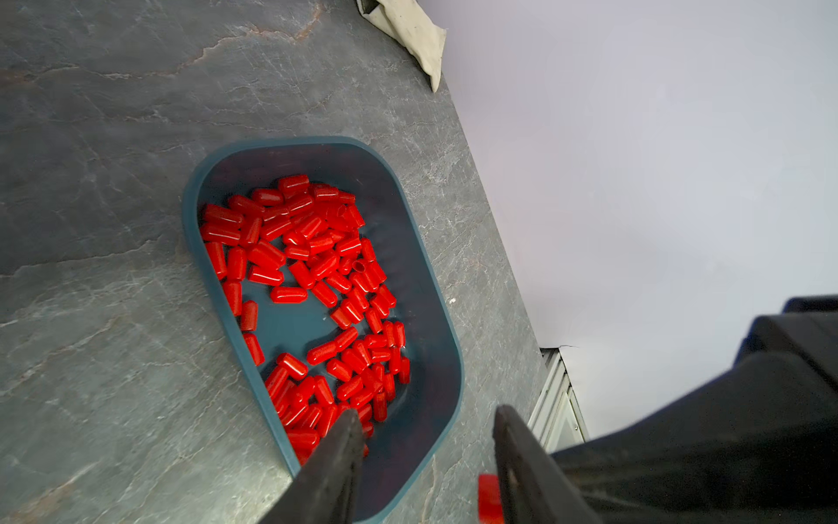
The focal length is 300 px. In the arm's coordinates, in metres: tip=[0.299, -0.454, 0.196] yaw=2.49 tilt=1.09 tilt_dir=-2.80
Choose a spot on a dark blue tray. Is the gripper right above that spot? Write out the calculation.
Dark blue tray: at (245, 166)
Where the gripper would land: (247, 401)
Gap right in the image ≈ -0.042 m
Gap up in the image ≈ 0.135 m
Image right, in the arm's axes = (cos(yaw), sin(yaw)) = (cos(2.49), sin(2.49)) = (-0.795, 0.606)
Image up, in the arm's axes = (-sin(yaw), cos(yaw)) = (-0.606, -0.795)
Move = gap right × image right + gap up × image up = -0.042 × (-0.795, 0.606) + 0.135 × (-0.606, -0.795) = (-0.048, -0.133) m
New position = tip + move = (0.299, -0.454) + (-0.048, -0.133) = (0.251, -0.587) m
Length of the move = √((-0.048)² + (-0.133)²) = 0.141 m
Lined up (within 0.02 m)? 0.141 ≥ 0.02, so no
